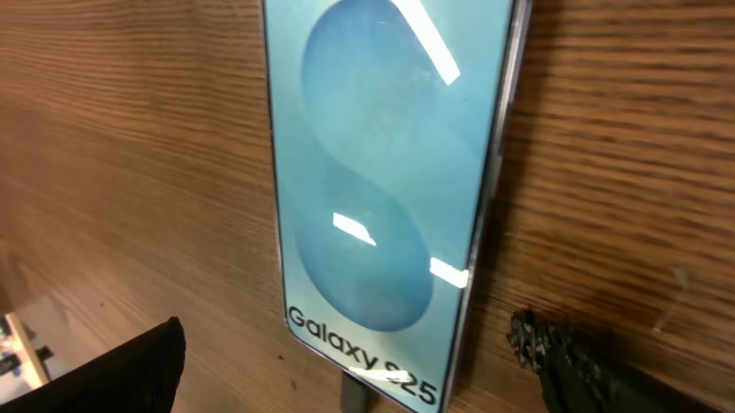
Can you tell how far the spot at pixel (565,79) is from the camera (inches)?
2.9 inches.
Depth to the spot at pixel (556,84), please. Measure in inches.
3.0 inches.
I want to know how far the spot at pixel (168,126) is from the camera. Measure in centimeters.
16.1 centimeters.
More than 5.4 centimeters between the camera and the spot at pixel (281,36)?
Yes.
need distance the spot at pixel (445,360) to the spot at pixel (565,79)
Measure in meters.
0.078 meters.
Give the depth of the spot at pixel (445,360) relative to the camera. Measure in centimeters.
10.5 centimeters.
